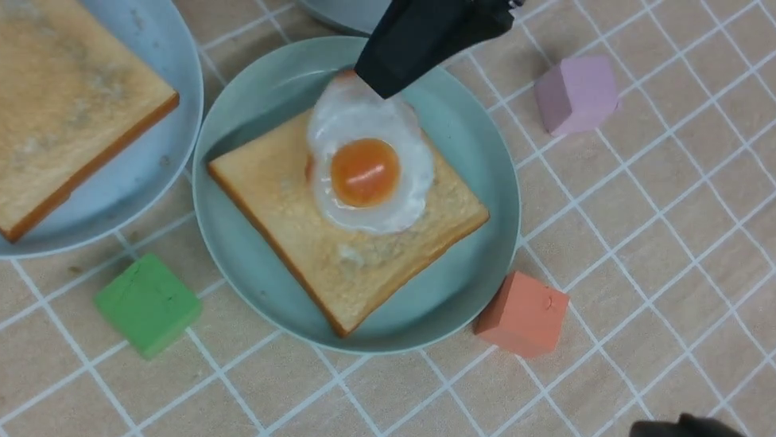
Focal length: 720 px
Am I right that the orange-red block is wider than 2 cm? (yes/no)
Answer:
Yes.
